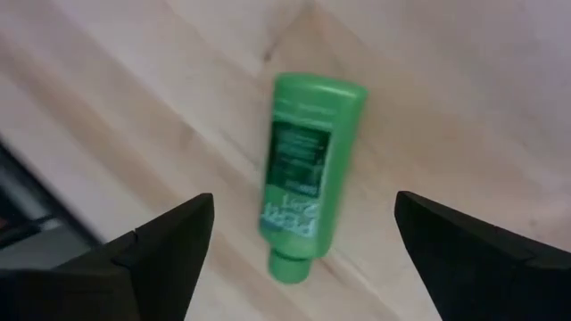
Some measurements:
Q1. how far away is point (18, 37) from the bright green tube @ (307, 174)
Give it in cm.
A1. I'd say 23.2 centimetres.

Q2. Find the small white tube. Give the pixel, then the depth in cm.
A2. I don't see a small white tube.

